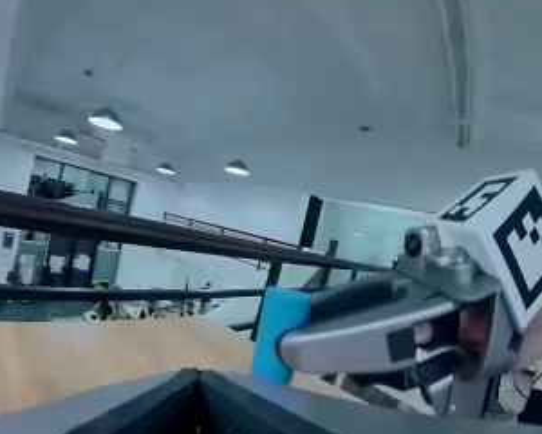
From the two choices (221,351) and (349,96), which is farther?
(349,96)

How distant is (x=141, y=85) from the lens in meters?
4.22

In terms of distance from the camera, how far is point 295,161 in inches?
231.43

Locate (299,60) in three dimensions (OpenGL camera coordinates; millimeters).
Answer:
(450, 2084, -3511)

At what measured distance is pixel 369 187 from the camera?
528.8 centimetres

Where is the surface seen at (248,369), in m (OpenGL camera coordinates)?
(-0.038, -0.348, -0.573)

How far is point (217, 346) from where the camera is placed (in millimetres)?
653

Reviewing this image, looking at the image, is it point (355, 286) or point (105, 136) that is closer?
point (355, 286)

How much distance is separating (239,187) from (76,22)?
4903 mm

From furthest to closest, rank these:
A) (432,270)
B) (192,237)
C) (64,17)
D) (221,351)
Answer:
(64,17), (192,237), (221,351), (432,270)

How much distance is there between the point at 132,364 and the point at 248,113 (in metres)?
5.14

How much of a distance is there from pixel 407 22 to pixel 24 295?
374.2 cm

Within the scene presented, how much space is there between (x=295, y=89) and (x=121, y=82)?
296.7 centimetres

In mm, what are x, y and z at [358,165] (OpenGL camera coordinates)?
(1699, 984, -5362)

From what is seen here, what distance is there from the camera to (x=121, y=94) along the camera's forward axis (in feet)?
14.70

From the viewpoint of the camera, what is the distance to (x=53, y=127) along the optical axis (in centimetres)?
461.5

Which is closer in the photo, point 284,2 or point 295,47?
point 284,2

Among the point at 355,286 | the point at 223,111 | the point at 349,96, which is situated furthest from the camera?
the point at 223,111

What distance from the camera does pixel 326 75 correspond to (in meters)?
3.76

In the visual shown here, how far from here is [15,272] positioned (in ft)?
15.08

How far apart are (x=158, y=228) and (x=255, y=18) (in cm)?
309.1

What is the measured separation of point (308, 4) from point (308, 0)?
0.05 m

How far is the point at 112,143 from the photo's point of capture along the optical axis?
221.51 inches
